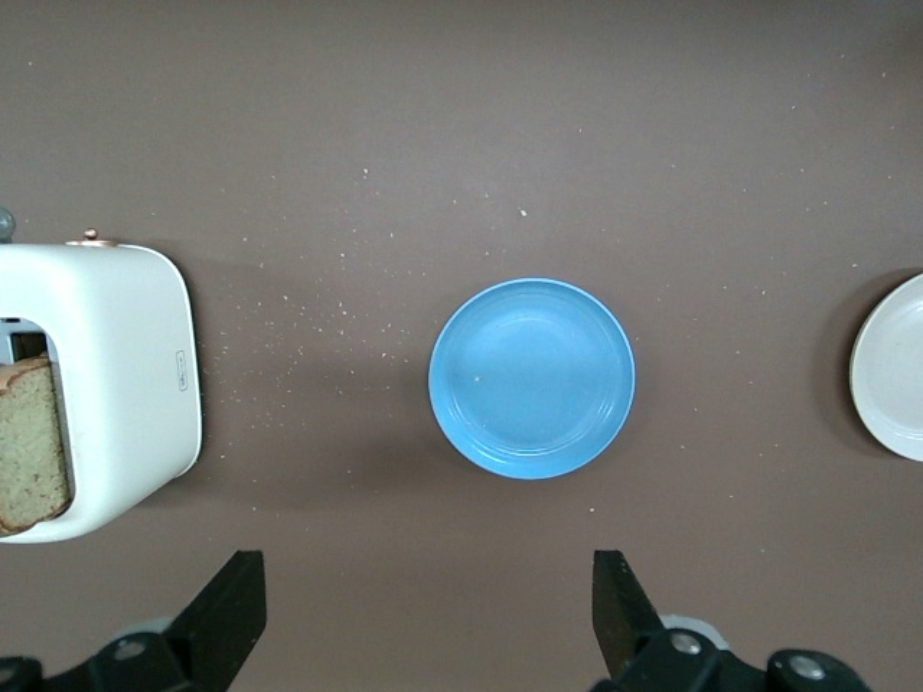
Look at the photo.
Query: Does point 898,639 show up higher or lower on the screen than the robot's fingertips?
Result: In the image, point 898,639 appears lower than the robot's fingertips.
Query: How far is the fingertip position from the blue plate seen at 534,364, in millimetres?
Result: The gap is 400 millimetres.
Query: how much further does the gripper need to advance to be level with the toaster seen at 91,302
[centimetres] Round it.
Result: Approx. 24 centimetres.
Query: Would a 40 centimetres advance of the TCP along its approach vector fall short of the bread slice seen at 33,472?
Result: No
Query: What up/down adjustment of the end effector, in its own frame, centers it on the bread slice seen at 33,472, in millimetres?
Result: The gripper should go 38 millimetres down.
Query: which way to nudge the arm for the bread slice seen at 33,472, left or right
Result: It's left for the bread slice seen at 33,472.
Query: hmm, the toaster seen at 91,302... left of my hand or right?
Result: The answer is left.
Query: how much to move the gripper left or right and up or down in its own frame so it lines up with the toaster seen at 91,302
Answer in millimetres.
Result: It's 262 millimetres left and 77 millimetres up in the gripper's frame.
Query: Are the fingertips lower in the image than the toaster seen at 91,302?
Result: Yes.
